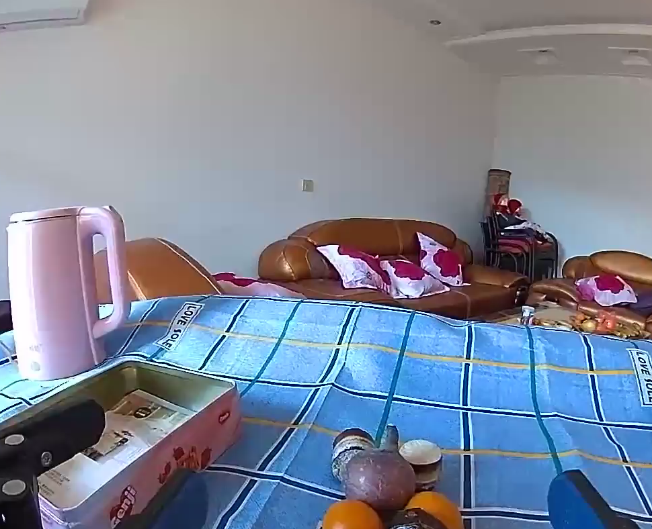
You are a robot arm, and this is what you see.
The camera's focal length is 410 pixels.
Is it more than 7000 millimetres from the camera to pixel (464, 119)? no
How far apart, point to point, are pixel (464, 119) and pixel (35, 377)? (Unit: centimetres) About 437.6 centimetres.
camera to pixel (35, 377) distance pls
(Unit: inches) It's about 16.8 inches away.
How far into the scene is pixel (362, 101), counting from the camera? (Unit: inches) Roughly 126.6 inches.
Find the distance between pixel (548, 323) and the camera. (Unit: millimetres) Pixel (548, 323) sits about 1770 millimetres away.
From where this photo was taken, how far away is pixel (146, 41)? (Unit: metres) 2.136 metres.
